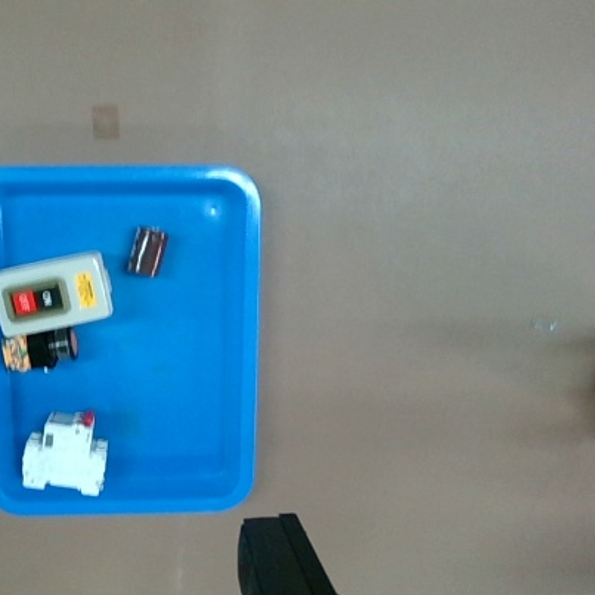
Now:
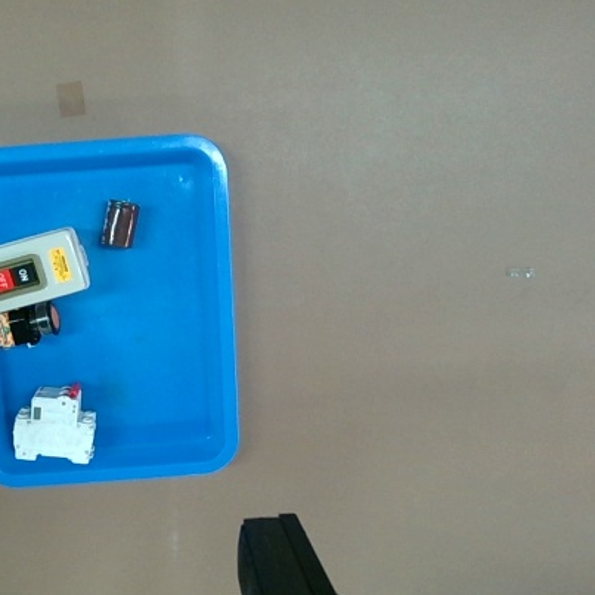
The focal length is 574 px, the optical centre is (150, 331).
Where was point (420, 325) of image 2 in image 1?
[441, 371]
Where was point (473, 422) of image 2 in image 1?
[488, 472]
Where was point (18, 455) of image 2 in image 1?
[26, 482]
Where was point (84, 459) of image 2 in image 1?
[94, 491]
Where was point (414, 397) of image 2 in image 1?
[431, 444]
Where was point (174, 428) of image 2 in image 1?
[187, 462]
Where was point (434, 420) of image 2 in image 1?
[450, 467]
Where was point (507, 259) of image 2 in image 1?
[531, 310]
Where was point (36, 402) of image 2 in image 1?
[48, 428]
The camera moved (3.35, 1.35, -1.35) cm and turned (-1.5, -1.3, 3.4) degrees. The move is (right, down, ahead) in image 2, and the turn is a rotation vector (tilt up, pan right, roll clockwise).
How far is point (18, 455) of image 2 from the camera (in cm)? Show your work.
In image 1: (26, 482)
Lens distortion: small
With the camera's turn undone = (26, 482) rotated by (1.5, 1.3, -3.4) degrees = (49, 472)
Shift in x = 49 − 18 = 31 px
Pixels from centre = 49 − 150 = -101 px
Depth = (focal length × move right − pixels from centre × move ahead) ÷ shift = (574 × 3.35 − (-101) × (-1.35)) ÷ 31 = (1922.9 − 136.35) ÷ 31 = 1786.55 ÷ 31 = 57.6 cm
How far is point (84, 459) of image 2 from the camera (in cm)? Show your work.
In image 1: (94, 491)
Lens distortion: small
With the camera's turn undone = (94, 491) rotated by (1.5, 1.3, -3.4) degrees = (117, 477)
Shift in x = 117 − 84 = 33 px
Pixels from centre = 117 − 150 = -33 px
Depth = (focal length × move right − pixels from centre × move ahead) ÷ shift = (574 × 3.35 − (-33) × (-1.35)) ÷ 33 = (1922.9 − 44.55) ÷ 33 = 1878.35 ÷ 33 = 56.9 cm
